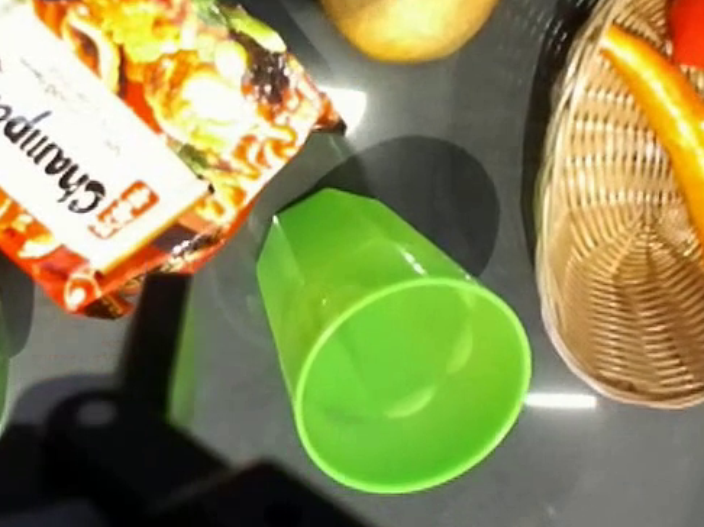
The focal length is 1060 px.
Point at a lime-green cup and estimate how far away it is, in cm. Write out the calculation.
Location: (399, 339)
Edge pixels: (259, 257), (490, 450)
Apparent size = √((490 - 259)² + (450 - 257)²) = 301 px
True size ≈ 12.1 cm
Depth = focal length · true size / apparent size = 1060 · 12.1 / 301 = 42.6 cm
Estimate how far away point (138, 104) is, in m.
0.386
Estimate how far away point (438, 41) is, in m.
0.377
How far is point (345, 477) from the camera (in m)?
0.373
